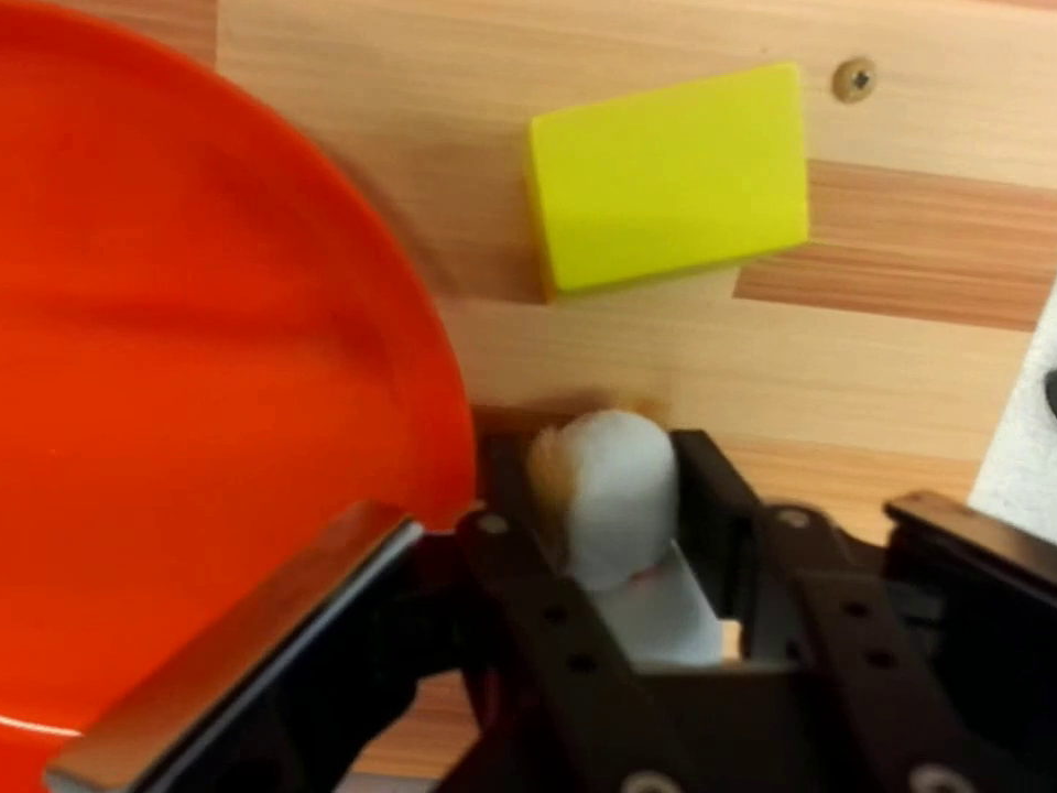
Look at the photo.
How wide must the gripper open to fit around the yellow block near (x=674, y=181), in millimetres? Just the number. 30
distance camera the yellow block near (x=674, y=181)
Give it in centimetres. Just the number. 12.7
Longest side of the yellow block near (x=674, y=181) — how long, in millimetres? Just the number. 43
